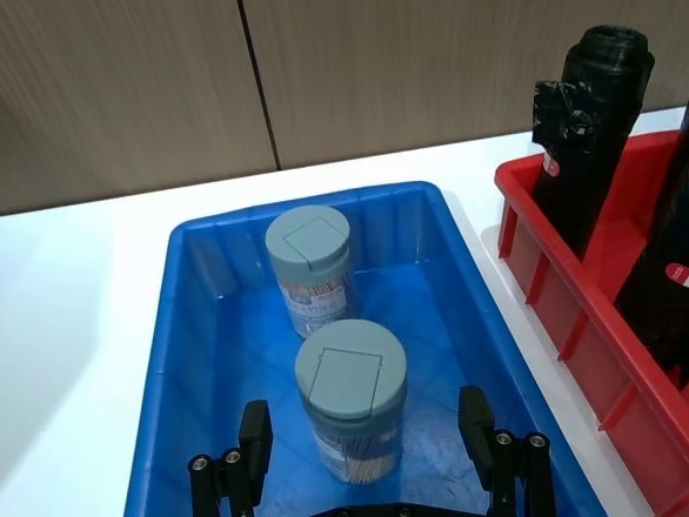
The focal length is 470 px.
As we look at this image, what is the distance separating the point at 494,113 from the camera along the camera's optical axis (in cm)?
45.7

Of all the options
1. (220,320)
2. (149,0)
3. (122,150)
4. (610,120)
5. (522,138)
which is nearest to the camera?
(610,120)

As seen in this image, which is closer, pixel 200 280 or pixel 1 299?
pixel 200 280

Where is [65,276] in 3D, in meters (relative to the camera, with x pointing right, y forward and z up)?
(-0.227, 0.374, -0.015)

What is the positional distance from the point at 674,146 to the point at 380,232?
202 mm

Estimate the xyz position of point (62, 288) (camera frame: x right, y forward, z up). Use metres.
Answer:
(-0.223, 0.365, -0.024)

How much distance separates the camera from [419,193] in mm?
304

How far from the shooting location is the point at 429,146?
1.543ft

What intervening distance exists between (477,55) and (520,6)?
0.050 meters

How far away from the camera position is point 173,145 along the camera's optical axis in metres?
0.423

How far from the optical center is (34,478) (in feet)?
0.863

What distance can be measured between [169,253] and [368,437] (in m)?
0.156

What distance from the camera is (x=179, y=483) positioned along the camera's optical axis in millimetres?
203

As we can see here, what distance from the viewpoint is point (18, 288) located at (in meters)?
0.368

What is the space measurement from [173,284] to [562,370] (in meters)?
0.234

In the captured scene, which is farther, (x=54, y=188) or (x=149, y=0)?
(x=54, y=188)

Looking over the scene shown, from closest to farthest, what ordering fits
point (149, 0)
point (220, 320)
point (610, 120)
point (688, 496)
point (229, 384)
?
point (688, 496), point (610, 120), point (229, 384), point (220, 320), point (149, 0)

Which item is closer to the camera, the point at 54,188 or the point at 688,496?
the point at 688,496

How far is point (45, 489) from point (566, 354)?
310 millimetres

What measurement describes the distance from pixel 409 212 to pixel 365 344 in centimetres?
13.5

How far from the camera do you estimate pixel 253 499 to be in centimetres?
14.8

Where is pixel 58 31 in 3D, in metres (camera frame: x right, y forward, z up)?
(-0.216, 0.346, 0.172)

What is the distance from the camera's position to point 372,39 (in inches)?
15.31
